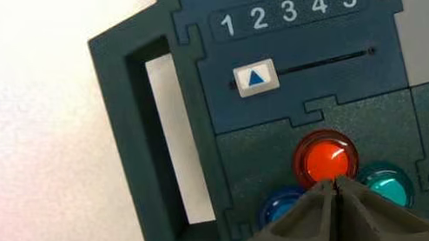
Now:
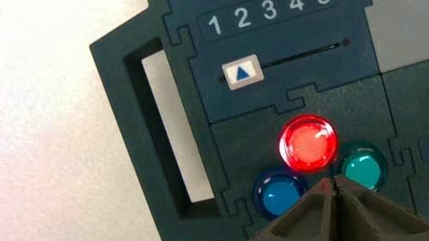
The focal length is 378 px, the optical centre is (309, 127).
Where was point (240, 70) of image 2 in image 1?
[253, 74]
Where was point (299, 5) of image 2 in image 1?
[322, 8]
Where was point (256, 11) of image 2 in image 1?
[274, 12]
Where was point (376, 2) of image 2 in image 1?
[407, 8]
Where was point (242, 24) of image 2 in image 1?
[258, 25]
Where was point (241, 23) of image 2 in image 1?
[257, 25]
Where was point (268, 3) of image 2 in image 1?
[288, 4]
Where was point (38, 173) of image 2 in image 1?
[25, 184]
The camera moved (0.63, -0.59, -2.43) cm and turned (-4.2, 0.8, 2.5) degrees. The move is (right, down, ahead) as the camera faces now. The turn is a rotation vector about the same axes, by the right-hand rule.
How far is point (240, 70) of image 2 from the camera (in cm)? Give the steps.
Same point in image 1: (253, 74)
Lens distortion: small
Without the rotation = (253, 74) rotated by (4.2, -0.8, -2.5) degrees = (244, 48)
Disparity in y = 48 - 70 = -22 px
Pixels from centre = 48 - 127 = -79 px
Depth = (focal length * move down - pixels from centre * move ahead) / disparity = (378 * (-0.59) - (-79) * (-2.43)) / (-22) = (-223.02 - 191.97) / (-22) = -414.99 / (-22) = 18.9 cm
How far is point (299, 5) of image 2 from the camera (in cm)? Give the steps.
Same point in image 1: (322, 8)
Lens distortion: small
Without the rotation = (322, 8) rotated by (4.2, -0.8, -2.5) degrees = (311, -24)
Disparity in y = -24 - 5 = -29 px
Pixels from centre = -24 - 127 = -151 px
Depth = (focal length * move down - pixels from centre * move ahead) / disparity = (378 * (-0.59) - (-151) * (-2.43)) / (-29) = (-223.02 - 366.93) / (-29) = -589.95 / (-29) = 20.3 cm
